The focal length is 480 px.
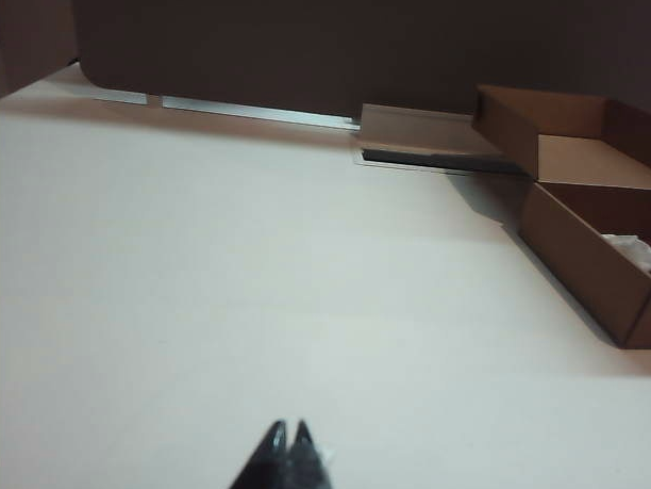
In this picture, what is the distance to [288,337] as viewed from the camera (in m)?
0.34

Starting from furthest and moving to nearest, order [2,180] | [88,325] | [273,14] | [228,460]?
[273,14]
[2,180]
[88,325]
[228,460]

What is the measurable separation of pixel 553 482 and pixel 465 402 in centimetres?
6.4

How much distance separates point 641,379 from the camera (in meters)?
0.34

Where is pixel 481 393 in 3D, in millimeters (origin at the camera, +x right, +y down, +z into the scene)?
(102, 97, 313)

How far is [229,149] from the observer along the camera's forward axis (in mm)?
639

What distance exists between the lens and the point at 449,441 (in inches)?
10.97

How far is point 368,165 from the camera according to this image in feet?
2.13

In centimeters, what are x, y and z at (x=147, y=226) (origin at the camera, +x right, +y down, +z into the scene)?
(-16.3, -1.7, 44.8)

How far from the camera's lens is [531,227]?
0.50m

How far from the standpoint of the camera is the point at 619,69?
0.72 m

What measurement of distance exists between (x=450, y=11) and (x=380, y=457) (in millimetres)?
621

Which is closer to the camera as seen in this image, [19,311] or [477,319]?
[19,311]

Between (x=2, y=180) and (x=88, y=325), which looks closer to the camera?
(x=88, y=325)

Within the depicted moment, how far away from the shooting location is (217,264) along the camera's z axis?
40.9 cm

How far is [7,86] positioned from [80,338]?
2327 mm

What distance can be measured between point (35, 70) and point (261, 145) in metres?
1.96

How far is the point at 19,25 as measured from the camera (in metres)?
2.03

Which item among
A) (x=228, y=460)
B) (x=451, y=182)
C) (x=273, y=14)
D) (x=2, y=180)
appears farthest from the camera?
(x=273, y=14)

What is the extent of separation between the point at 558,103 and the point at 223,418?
612 millimetres

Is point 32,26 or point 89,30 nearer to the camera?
point 89,30

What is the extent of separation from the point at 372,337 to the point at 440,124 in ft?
1.57

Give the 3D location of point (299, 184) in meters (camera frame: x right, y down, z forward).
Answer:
(-0.031, -0.070, 0.569)
